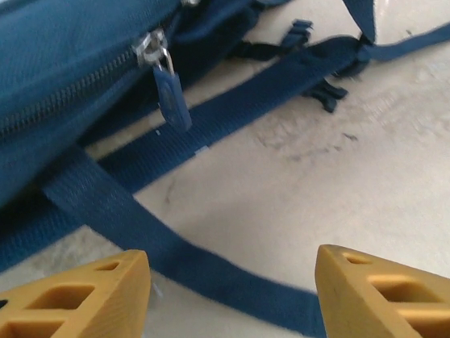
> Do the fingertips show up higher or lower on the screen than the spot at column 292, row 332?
In the image, the fingertips appear higher than the spot at column 292, row 332.
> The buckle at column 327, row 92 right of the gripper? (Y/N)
Y
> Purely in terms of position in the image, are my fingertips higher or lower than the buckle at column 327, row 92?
The fingertips are lower in the image.
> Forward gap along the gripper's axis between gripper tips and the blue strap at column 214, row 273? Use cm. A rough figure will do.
The blue strap at column 214, row 273: 6cm.
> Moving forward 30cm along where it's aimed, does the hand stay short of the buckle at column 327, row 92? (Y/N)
N
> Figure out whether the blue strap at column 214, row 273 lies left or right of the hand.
That's left.
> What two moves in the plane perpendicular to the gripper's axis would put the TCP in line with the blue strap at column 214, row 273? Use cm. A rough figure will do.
The gripper should go 1cm to the left and 8cm down.
